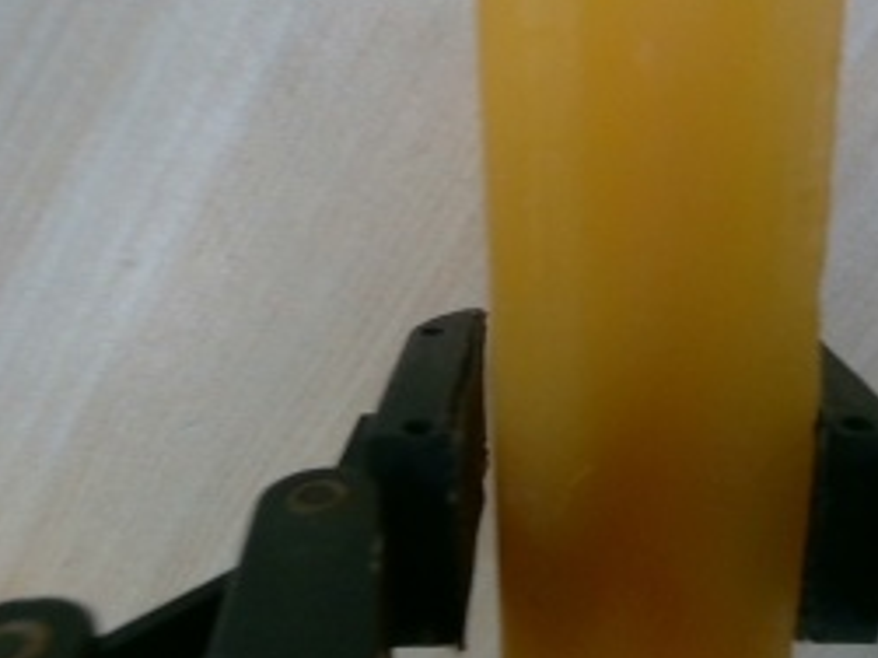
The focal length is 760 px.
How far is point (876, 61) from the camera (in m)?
0.129
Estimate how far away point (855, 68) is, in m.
0.130
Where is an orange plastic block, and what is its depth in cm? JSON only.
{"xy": [659, 246], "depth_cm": 6.4}
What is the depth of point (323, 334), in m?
0.137
